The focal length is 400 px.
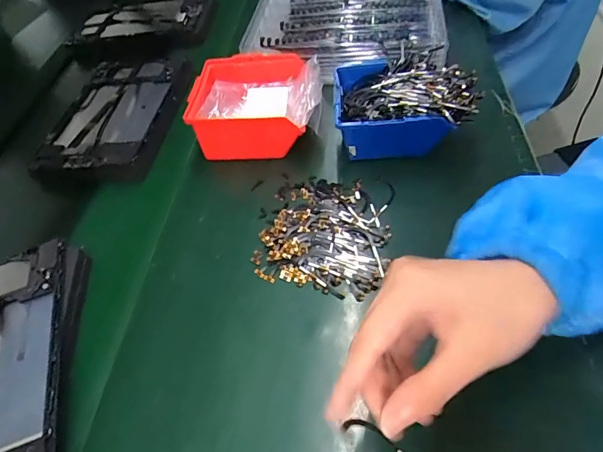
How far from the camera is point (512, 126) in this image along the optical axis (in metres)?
0.44

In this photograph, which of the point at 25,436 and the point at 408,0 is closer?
the point at 25,436

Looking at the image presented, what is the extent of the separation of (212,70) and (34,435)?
1.352ft

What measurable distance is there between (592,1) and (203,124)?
2.214 ft

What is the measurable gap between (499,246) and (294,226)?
0.703ft

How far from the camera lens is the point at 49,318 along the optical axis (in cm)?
35.3

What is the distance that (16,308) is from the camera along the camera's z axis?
1.199 feet

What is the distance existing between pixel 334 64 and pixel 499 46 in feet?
1.08

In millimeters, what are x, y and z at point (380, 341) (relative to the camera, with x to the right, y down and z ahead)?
(39, 57, 195)

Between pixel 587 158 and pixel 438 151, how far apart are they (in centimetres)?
14.9

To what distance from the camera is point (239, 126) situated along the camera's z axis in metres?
0.43

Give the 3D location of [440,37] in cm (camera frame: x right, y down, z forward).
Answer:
(17.4, -23.6, 49.7)

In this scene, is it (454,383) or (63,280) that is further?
(63,280)

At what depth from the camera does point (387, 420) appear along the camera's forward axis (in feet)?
0.62

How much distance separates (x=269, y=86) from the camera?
0.50 meters

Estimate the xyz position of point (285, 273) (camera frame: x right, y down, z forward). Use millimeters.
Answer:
(-15, 44, 373)

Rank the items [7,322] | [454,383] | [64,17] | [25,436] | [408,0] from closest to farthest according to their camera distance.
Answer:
1. [454,383]
2. [25,436]
3. [7,322]
4. [408,0]
5. [64,17]

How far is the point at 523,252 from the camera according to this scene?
8.45 inches

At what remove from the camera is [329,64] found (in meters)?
0.51

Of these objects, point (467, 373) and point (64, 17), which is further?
point (64, 17)

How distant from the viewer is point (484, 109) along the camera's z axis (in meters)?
0.46

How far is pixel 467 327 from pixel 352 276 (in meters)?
0.17

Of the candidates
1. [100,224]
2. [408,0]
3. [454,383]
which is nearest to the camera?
[454,383]
